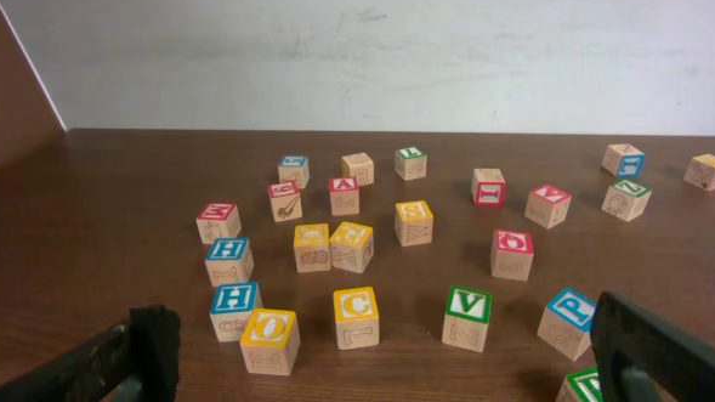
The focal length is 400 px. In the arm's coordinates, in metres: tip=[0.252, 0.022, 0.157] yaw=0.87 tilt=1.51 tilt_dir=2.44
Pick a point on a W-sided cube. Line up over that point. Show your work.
W-sided cube: at (467, 306)
Spot straight below the gripper: below the picture
Gap right in the picture ≈ 0.066 m
Gap up in the picture ≈ 0.134 m
Picture right, in the arm's axes = (cos(yaw), sin(yaw)) = (cos(0.87), sin(0.87)) = (0.645, 0.764)
Picture up, in the arm's axes = (-sin(yaw), cos(yaw)) = (-0.764, 0.645)
Move = gap right · picture right + gap up · picture up = 0.066 · (0.645, 0.764) + 0.134 · (-0.764, 0.645) = (-0.060, 0.137) m
Goal = tip + move = (0.252, 0.022) + (-0.060, 0.137) = (0.192, 0.159) m
Length of the move = √((-0.060)² + 0.137²) = 0.150 m
Lined up to begin with (within 0.02 m)? 0.150 ≥ 0.02, so no
